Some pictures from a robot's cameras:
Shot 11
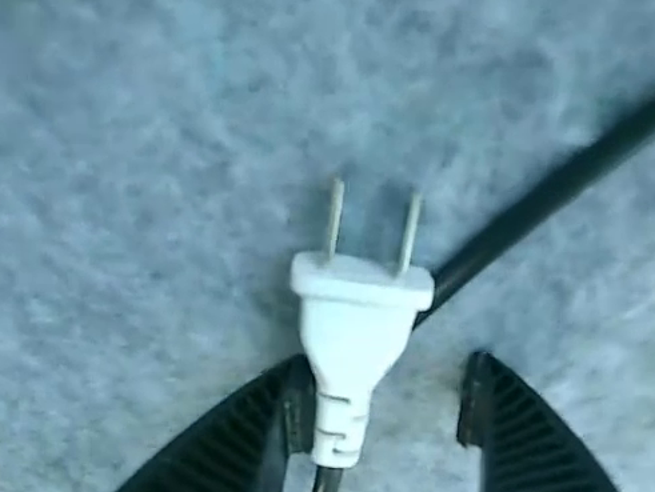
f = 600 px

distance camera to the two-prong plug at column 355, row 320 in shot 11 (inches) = 4.0
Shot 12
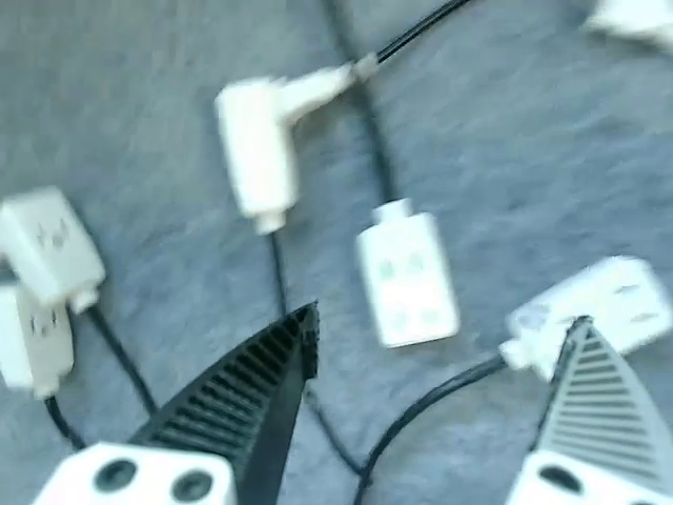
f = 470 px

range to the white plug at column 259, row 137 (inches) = 7.7
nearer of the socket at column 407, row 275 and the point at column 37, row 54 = socket at column 407, row 275
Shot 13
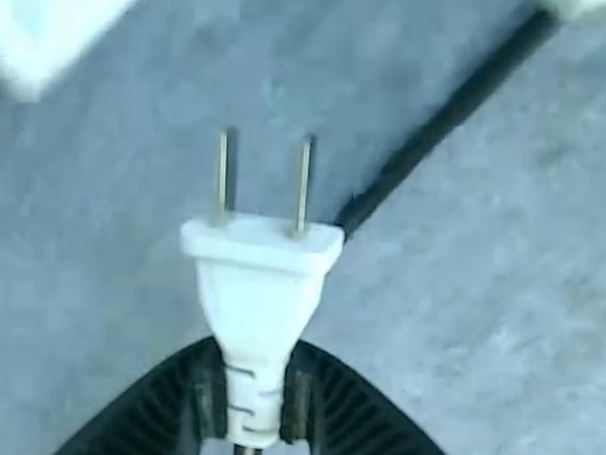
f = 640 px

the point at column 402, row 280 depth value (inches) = 5.5
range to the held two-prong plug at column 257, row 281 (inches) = 4.3
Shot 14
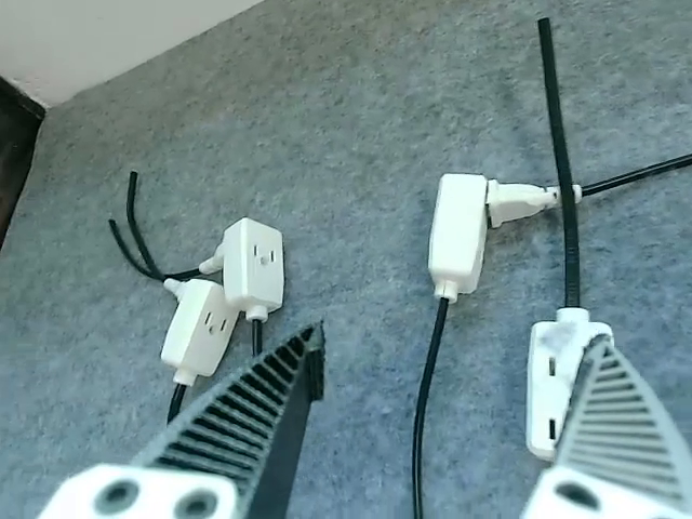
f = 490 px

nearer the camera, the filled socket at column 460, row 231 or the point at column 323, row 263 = filled socket at column 460, row 231
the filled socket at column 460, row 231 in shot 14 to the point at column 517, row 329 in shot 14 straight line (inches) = 2.1
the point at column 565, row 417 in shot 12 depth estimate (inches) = 3.5
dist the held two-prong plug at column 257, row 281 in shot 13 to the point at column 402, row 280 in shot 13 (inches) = 1.7
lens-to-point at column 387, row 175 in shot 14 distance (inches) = 12.6
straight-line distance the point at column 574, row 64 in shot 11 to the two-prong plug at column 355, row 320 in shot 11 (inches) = 2.1
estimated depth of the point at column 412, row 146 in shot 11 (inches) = 3.9
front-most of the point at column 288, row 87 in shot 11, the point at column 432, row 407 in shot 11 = point at column 288, row 87 in shot 11
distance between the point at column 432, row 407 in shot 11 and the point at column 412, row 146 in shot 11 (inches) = 2.2
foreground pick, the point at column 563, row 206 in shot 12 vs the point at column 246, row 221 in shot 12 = point at column 563, row 206 in shot 12
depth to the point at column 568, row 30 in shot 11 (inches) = 3.5
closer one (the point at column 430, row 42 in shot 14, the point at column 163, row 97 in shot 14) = point at column 430, row 42 in shot 14
